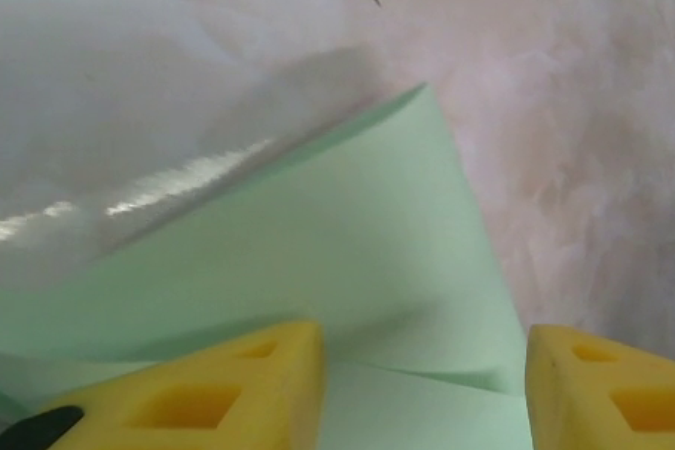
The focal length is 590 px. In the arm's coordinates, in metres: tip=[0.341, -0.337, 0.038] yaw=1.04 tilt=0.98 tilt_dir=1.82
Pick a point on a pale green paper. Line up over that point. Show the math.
Pale green paper: at (357, 236)
Going straight down, the gripper lands at: (345, 337)
Gap right in the picture ≈ 0.000 m
Gap up in the picture ≈ 0.018 m
Picture right, in the arm's axes = (cos(yaw), sin(yaw)) = (cos(1.04), sin(1.04)) = (0.506, 0.862)
Picture up, in the arm's axes = (-sin(yaw), cos(yaw)) = (-0.862, 0.506)
Move = gap right × picture right + gap up × picture up = 0.000 × (0.506, 0.862) + 0.018 × (-0.862, 0.506) = (-0.016, 0.009) m
Target = tip + move = (0.341, -0.337) + (-0.016, 0.009) = (0.325, -0.328) m
Length of the move = √((-0.016)² + 0.009²) = 0.018 m
Lined up before moving (within 0.02 m)? 0.018 < 0.02, so yes
